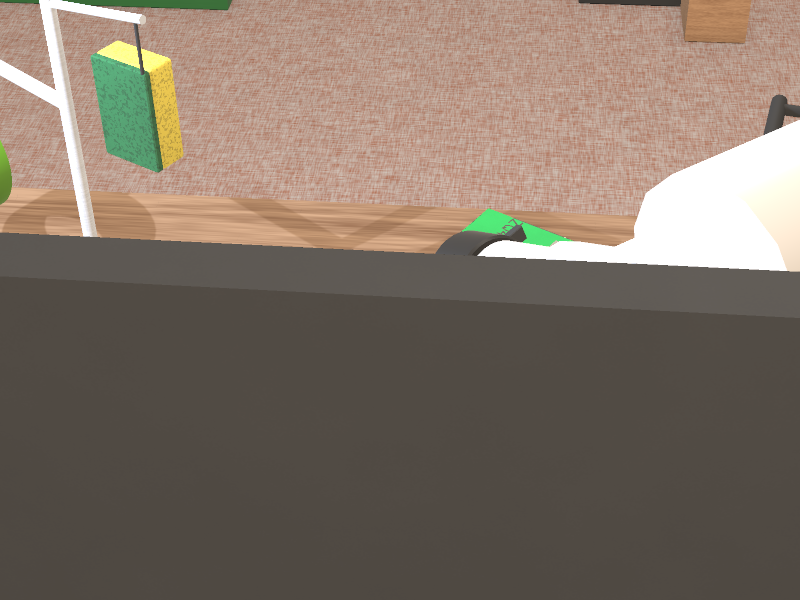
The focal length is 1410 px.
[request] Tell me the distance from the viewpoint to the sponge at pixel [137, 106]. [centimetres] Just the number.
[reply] 104.7
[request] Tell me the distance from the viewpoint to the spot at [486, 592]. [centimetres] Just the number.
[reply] 43.8
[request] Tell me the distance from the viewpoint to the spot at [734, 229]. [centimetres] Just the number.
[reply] 52.0
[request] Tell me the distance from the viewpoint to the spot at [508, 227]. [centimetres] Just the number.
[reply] 138.1
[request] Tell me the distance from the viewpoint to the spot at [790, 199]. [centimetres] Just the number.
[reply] 51.5
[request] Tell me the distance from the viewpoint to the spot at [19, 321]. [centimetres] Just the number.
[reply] 38.9
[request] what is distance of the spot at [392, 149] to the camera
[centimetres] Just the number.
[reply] 275.1
